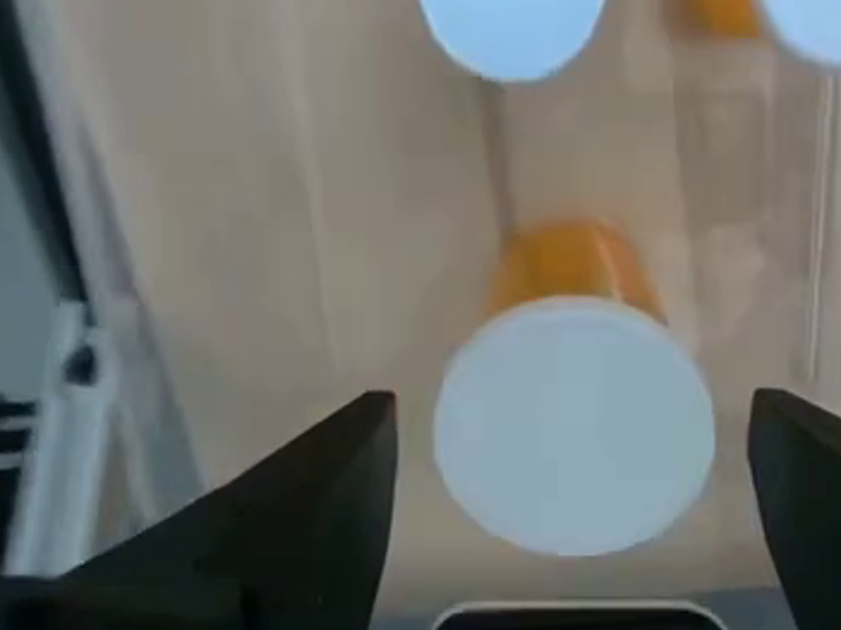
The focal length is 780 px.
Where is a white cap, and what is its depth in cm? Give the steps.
Location: (573, 418)
Edge pixels: (434, 426), (712, 426)
Span in the image = 712 - 434 = 278 px
Actual span ≈ 4.5 cm
Distance = focal length · actual span / span in the image = 780 · 4.5 / 278 = 12.6 cm
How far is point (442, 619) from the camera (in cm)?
23.3
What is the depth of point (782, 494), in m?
0.092
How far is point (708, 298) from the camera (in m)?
0.192
